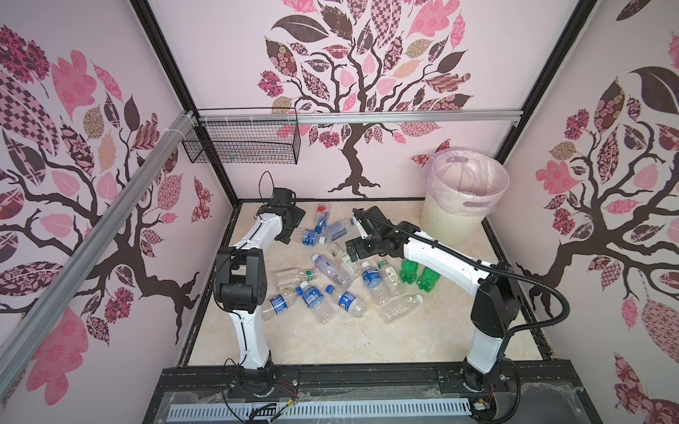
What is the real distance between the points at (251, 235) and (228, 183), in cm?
66.9
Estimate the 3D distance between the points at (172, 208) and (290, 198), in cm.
38.5
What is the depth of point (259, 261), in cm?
54.2
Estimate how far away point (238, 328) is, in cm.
58.0
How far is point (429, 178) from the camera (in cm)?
93.6
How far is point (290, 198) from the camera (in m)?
0.833
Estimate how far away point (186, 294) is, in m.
0.900
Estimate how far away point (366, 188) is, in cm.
122.5
